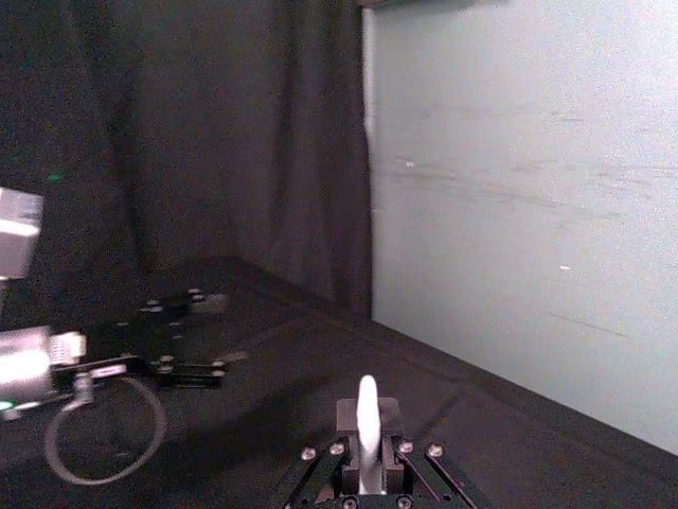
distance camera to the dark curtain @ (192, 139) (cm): 77.6
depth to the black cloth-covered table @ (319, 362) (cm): 53.1
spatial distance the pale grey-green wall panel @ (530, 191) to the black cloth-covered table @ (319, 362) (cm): 46.2
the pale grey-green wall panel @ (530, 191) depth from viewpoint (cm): 70.7
